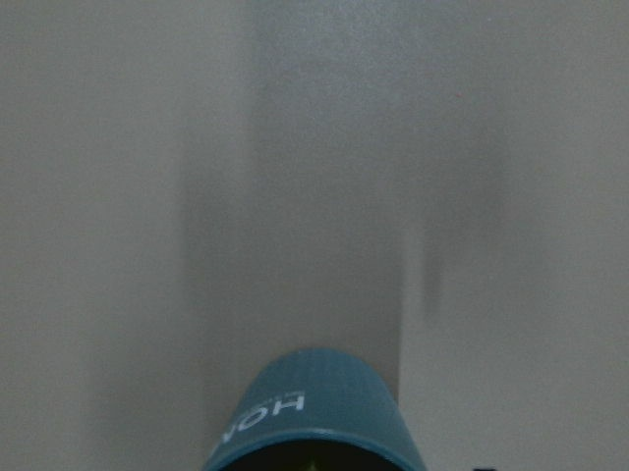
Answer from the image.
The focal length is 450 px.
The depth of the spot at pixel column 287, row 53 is 21.5 centimetres.
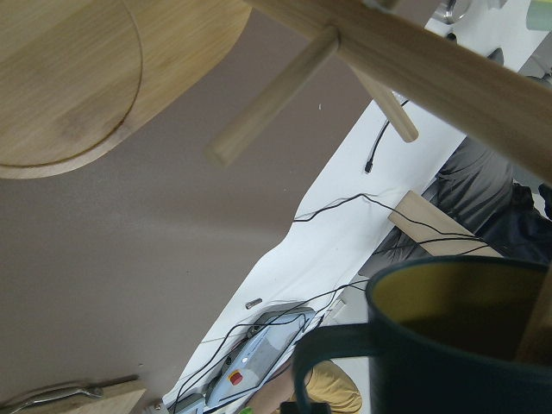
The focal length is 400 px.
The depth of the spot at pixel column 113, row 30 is 22.4 centimetres.
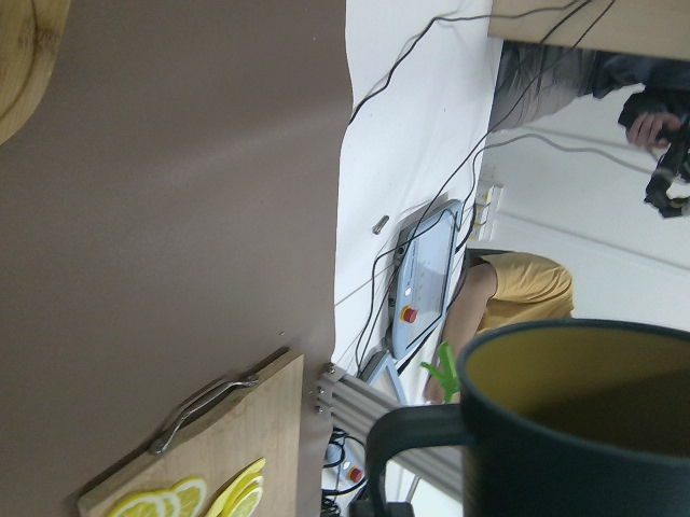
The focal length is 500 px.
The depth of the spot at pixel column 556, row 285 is 136.8 centimetres.
